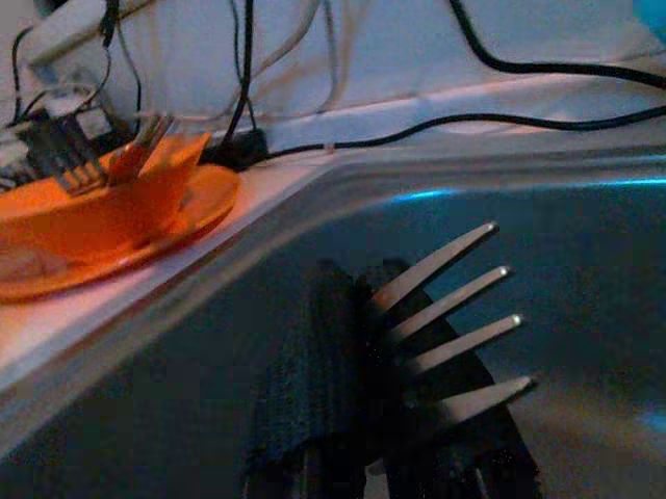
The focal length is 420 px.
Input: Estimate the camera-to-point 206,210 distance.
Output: 31.4 centimetres.
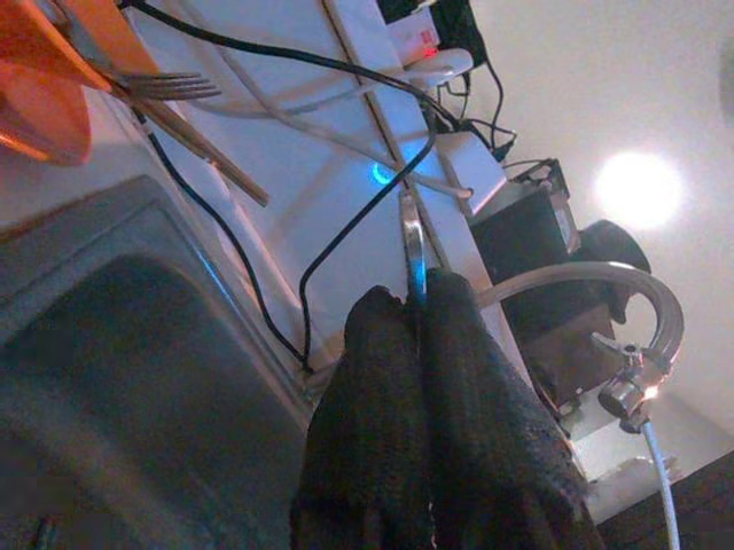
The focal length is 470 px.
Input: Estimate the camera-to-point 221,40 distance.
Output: 32.6 centimetres.
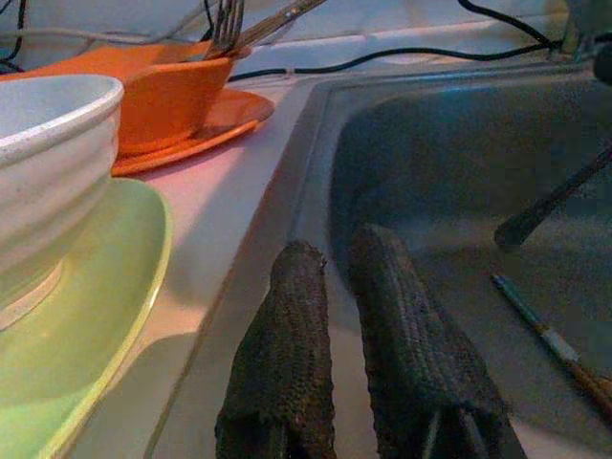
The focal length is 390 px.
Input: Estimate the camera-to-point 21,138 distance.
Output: 9.1 centimetres.
